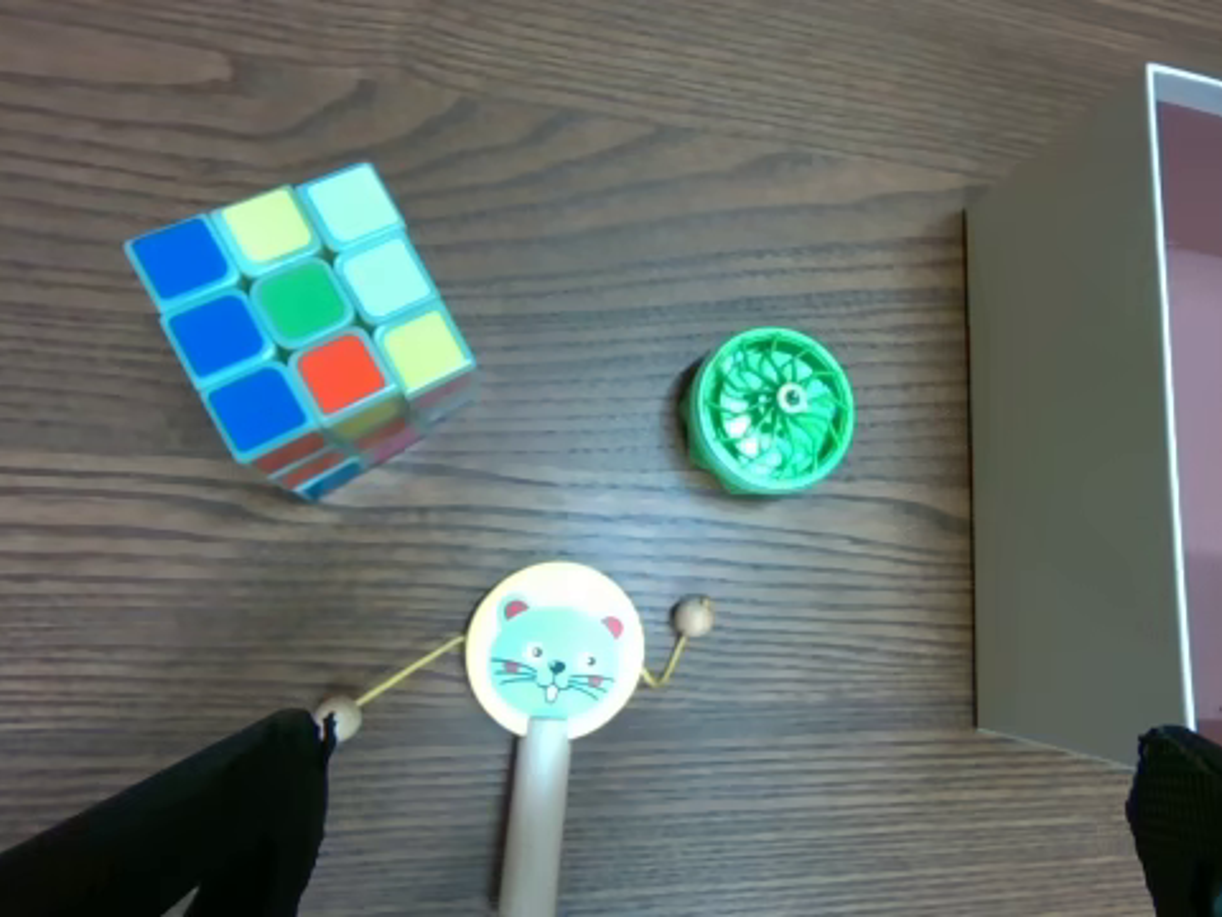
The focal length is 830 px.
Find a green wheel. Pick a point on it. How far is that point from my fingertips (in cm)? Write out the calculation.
Where the fingertips would meet: pixel (725, 754), depth ≈ 9.5 cm
Green wheel: pixel (775, 411), depth ≈ 25.2 cm
Ahead = object depth - fingertip depth = 25.2 - 9.5 = 15.7 cm
Right of the fingertips ≈ 1.3 cm
Down from the fingertips ≈ -4.9 cm
Total distance = √(ahead² + right² + down²) = √(15.7² + 1.3² + (-4.9)²) = 16.5 cm
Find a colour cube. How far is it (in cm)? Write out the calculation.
Location: (306, 327)
Opposite edges: (195, 385), (421, 267)
Span in pixels = √((421 - 195)² + (385 - 267)²) = 255 px
Physical span ≈ 5.5 cm
Depth = focal length · physical span / span in pixels = 830 · 5.5 / 255 = 17.9 cm
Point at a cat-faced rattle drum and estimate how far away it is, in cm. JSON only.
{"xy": [556, 661], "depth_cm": 23.5}
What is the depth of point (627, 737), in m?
0.25
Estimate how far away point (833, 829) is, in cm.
26.1
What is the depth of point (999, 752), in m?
0.28
